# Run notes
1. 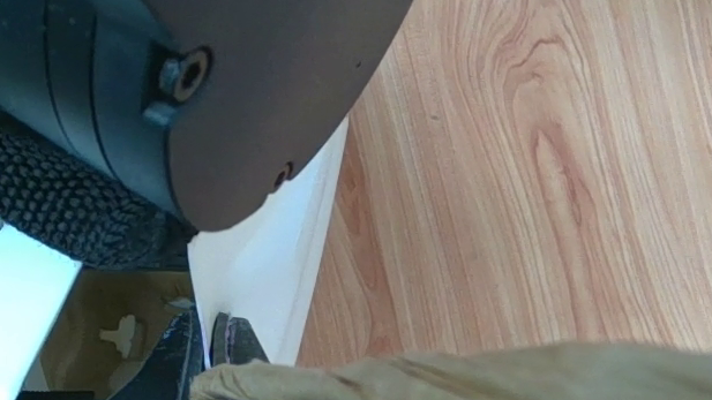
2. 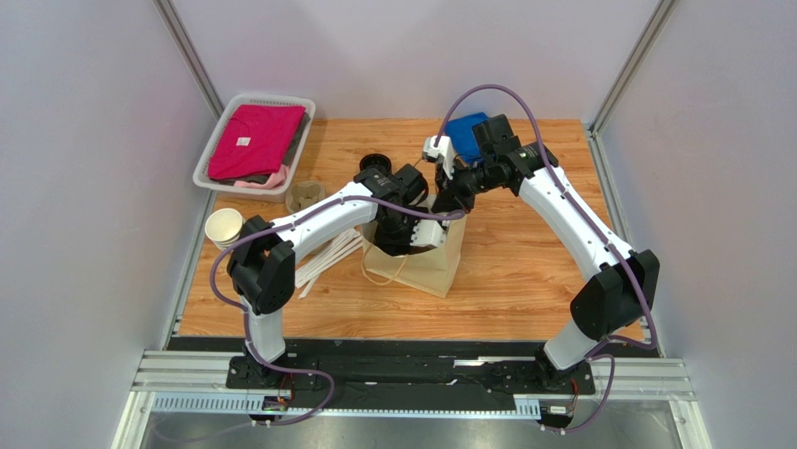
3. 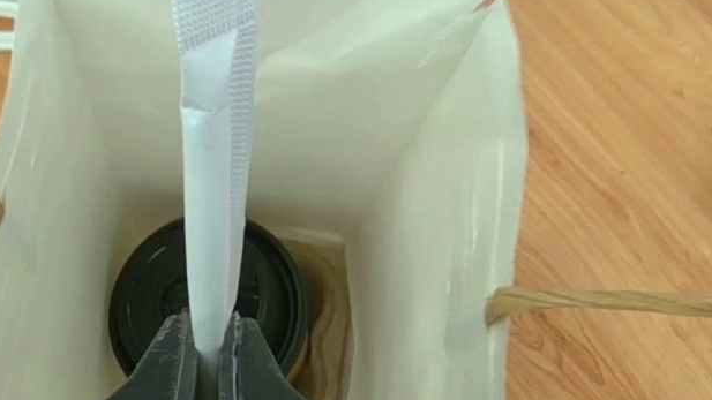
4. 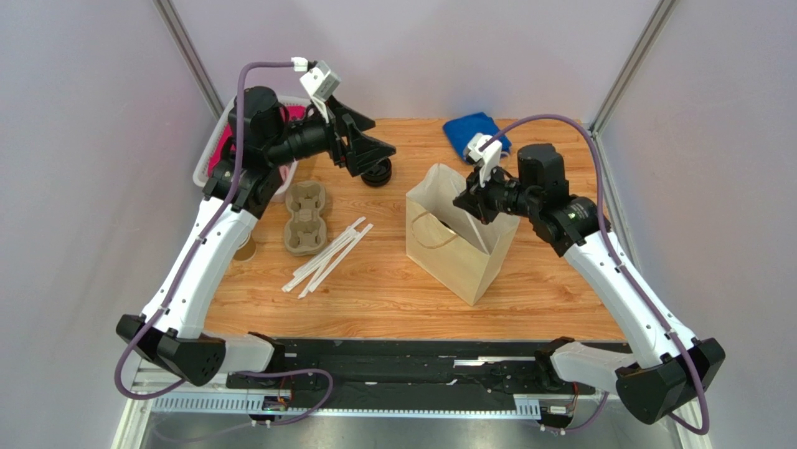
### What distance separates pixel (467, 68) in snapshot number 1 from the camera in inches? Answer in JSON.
{"result_in": 14.9}

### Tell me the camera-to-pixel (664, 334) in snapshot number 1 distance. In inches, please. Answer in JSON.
{"result_in": 14.7}

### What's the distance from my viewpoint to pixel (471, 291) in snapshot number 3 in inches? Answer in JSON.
{"result_in": 7.3}

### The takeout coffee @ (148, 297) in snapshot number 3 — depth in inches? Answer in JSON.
{"result_in": 12.2}

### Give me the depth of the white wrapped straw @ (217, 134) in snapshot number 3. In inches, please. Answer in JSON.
{"result_in": 3.9}

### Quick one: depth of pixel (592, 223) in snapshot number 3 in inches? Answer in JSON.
{"result_in": 18.4}

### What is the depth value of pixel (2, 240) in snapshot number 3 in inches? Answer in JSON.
{"result_in": 6.5}

